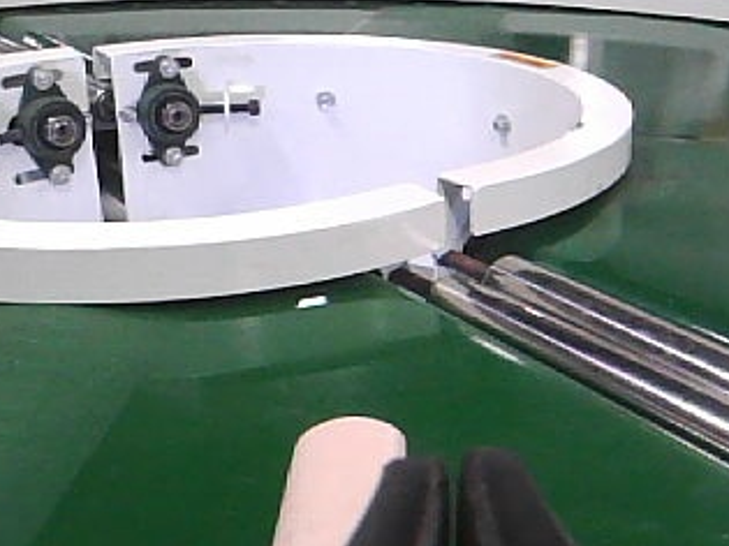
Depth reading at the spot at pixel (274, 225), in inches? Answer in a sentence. Seen from the camera, the spot at pixel (274, 225) lies at a depth of 24.8 in.
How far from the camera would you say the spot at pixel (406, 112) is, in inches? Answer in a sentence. The spot at pixel (406, 112) lies at roughly 43.8 in from the camera.
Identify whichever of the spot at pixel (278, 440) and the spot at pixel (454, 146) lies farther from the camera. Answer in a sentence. Depth comparison of the spot at pixel (278, 440) and the spot at pixel (454, 146): the farther is the spot at pixel (454, 146).
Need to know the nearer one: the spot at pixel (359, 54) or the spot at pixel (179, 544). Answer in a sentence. Of the spot at pixel (359, 54) and the spot at pixel (179, 544), nearest the camera position is the spot at pixel (179, 544).
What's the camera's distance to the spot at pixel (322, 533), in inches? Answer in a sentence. Relative to the camera, the spot at pixel (322, 533) sits at a depth of 13.1 in.
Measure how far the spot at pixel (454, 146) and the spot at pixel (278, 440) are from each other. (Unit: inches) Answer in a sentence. The spot at pixel (454, 146) and the spot at pixel (278, 440) are 24.9 in apart.
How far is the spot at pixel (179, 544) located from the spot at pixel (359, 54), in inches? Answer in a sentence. A string stretched from the spot at pixel (179, 544) to the spot at pixel (359, 54) would measure 30.2 in.
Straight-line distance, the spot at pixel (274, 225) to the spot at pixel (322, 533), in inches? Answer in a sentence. From the spot at pixel (274, 225) to the spot at pixel (322, 533) it is 12.5 in.
